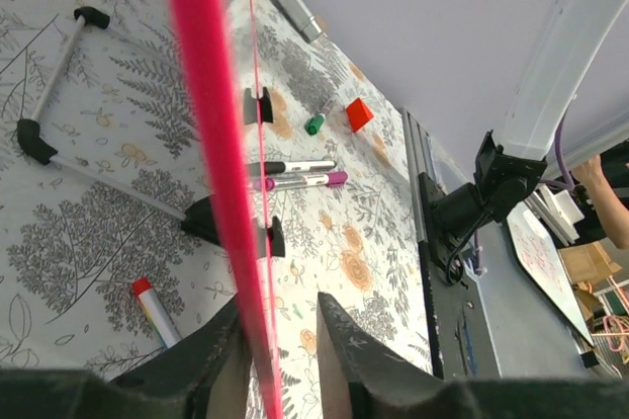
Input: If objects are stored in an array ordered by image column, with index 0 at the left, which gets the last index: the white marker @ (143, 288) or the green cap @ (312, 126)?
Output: The green cap
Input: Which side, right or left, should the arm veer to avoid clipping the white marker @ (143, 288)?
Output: Right
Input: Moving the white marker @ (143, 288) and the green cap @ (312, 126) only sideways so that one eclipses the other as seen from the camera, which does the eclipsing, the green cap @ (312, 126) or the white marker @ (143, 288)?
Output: The white marker
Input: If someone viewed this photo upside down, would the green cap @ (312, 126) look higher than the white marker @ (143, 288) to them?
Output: No
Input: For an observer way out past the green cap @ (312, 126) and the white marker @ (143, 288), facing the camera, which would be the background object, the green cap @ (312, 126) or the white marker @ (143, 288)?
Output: The white marker
